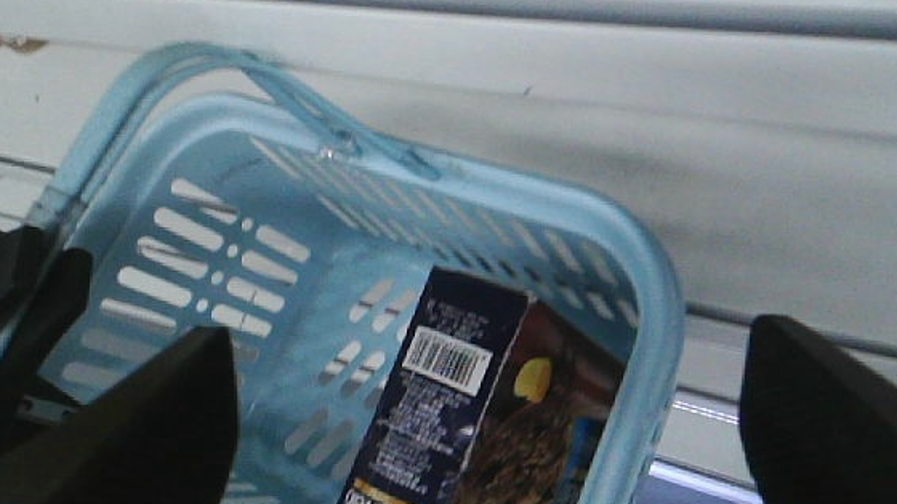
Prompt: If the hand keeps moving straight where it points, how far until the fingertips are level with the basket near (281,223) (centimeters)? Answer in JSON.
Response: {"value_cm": 31.5}

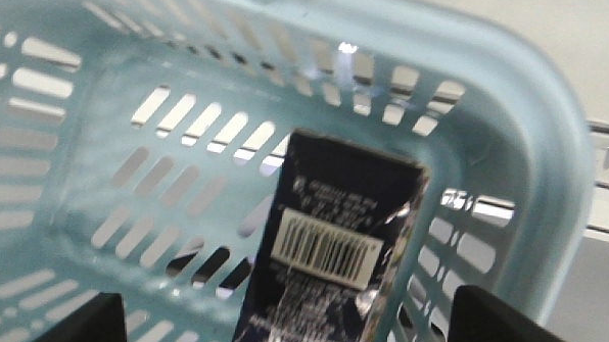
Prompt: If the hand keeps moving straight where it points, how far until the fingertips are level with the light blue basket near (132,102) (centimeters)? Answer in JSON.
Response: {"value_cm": 25.0}

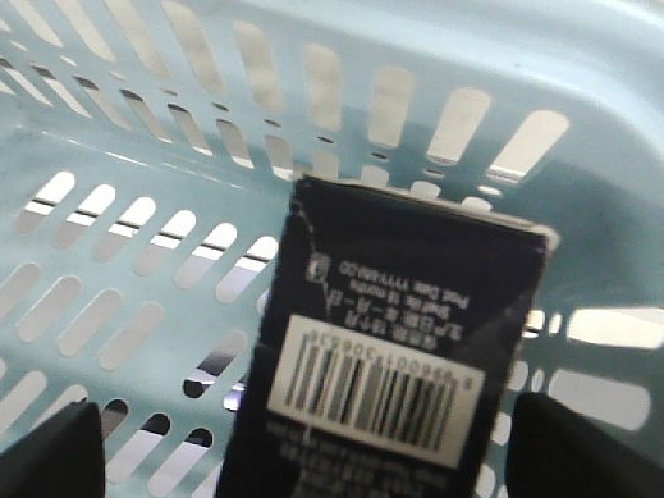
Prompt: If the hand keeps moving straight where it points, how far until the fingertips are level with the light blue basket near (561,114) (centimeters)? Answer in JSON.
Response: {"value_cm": 2.7}

